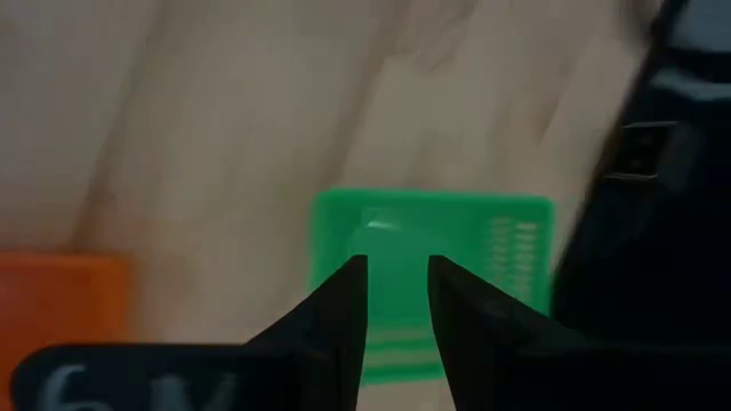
the green basket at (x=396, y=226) depth estimate ... 28 cm
